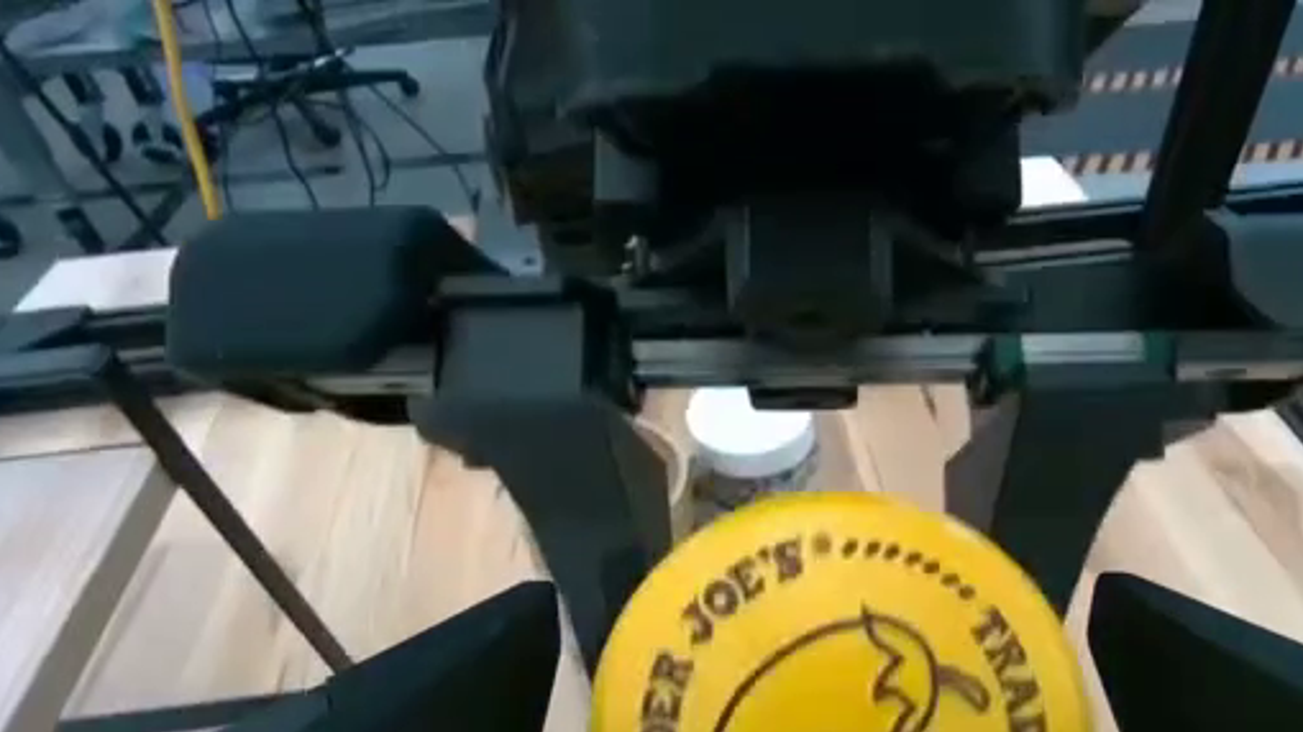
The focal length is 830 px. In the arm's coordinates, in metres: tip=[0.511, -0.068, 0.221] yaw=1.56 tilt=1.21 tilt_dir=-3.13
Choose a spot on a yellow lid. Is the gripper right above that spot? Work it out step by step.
Yellow lid: pixel (843, 717)
Going straight down, the gripper lands at: (838, 613)
Error right in the image ~ -0.002 m
Error up in the image ~ -0.028 m
Image right, in the arm's axes = (cos(yaw), sin(yaw)) = (cos(1.56), sin(1.56)) = (0.011, 1.000)
Image up, in the arm's axes = (-sin(yaw), cos(yaw)) = (-1.000, 0.011)
Move = error right * image right + error up * image up = -0.002 * (0.011, 1.000) + (-0.028) * (-1.000, 0.011) = (0.028, -0.002) m
Goal = tip + move = (0.511, -0.068) + (0.028, -0.002) = (0.539, -0.070) m
Length of the move = sqrt(0.028**2 + (-0.002)**2) = 0.028 m
Lined up (within 0.02 m)? 0.028 >= 0.02, so no
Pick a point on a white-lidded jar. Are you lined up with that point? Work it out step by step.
White-lidded jar: pixel (751, 444)
Going straight down, the gripper lands at: (838, 613)
Error right in the image ~ -0.020 m
Error up in the image ~ 0.152 m
Image right, in the arm's axes = (cos(yaw), sin(yaw)) = (cos(1.56), sin(1.56)) = (0.011, 1.000)
Image up, in the arm's axes = (-sin(yaw), cos(yaw)) = (-1.000, 0.011)
Move = error right * image right + error up * image up = -0.020 * (0.011, 1.000) + 0.152 * (-1.000, 0.011) = (-0.152, -0.018) m
Goal = tip + move = (0.511, -0.068) + (-0.152, -0.018) = (0.359, -0.086) m
Length of the move = sqrt((-0.152)**2 + (-0.018)**2) = 0.153 m
Lined up (within 0.02 m)? 0.153 >= 0.02, so no
